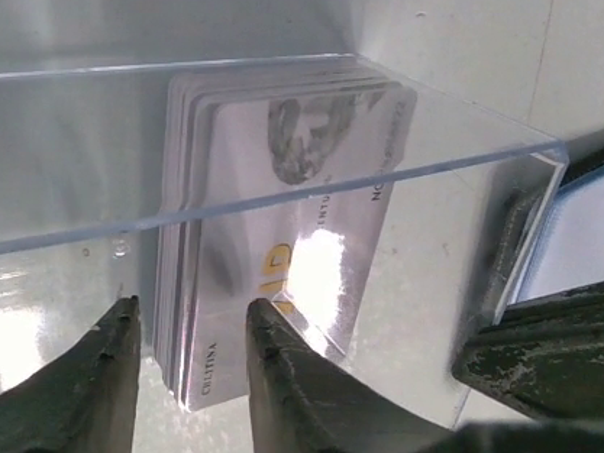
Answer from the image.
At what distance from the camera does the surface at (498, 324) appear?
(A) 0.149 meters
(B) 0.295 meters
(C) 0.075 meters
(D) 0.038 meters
(A) 0.149 meters
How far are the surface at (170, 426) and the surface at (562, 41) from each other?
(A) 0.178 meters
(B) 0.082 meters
(A) 0.178 meters
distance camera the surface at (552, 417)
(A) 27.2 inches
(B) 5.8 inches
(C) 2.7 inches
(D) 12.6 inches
(B) 5.8 inches
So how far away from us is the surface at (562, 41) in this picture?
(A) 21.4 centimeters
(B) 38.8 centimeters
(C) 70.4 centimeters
(A) 21.4 centimeters
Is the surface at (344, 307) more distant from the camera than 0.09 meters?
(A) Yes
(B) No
(A) Yes
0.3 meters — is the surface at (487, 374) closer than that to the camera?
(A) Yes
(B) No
(A) Yes
